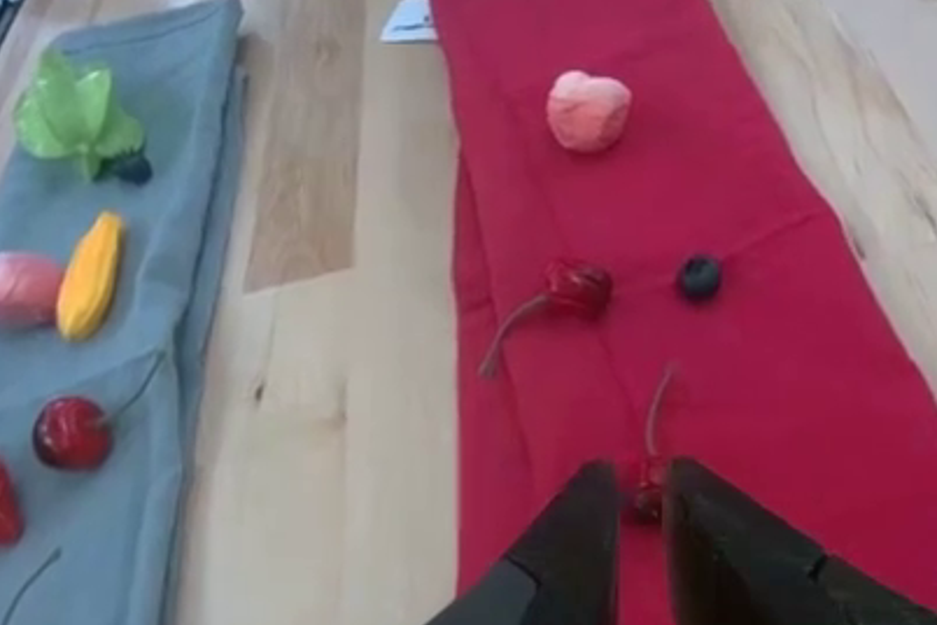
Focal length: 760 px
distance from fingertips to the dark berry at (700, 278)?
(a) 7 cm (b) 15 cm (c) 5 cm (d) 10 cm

b

